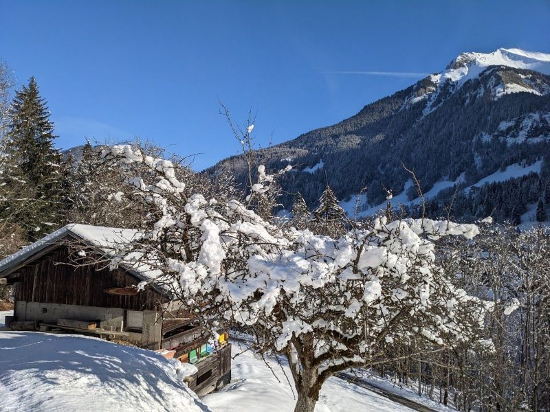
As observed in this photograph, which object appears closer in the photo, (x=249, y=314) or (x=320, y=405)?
(x=249, y=314)

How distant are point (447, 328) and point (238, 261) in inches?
130

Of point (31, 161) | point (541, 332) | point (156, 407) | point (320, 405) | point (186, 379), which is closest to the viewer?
point (156, 407)

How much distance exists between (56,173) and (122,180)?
29.9 meters

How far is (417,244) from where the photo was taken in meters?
4.08

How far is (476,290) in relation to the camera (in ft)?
71.9

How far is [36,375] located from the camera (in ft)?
15.4

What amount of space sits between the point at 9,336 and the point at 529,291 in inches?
867

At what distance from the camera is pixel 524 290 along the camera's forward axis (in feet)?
67.9

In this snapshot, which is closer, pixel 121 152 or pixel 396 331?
pixel 121 152

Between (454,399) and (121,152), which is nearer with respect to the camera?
(121,152)

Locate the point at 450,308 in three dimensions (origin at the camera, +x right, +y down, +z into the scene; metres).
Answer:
(2.56, 1.50, 5.24)

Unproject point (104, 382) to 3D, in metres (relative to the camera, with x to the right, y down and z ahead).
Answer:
(-2.40, 2.48, 5.06)

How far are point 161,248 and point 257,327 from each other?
213cm

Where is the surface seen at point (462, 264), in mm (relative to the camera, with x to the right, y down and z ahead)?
(8603, 2668, 16500)

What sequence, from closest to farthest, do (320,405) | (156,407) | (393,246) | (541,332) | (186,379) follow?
(393,246), (156,407), (186,379), (320,405), (541,332)

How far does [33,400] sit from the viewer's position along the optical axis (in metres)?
3.96

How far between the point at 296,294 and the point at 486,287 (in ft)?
92.6

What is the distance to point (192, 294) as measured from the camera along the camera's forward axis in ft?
15.5

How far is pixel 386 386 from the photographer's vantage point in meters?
23.4

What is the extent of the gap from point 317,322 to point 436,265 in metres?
2.10

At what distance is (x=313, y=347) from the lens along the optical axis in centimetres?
586

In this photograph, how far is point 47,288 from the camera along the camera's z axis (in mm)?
10055
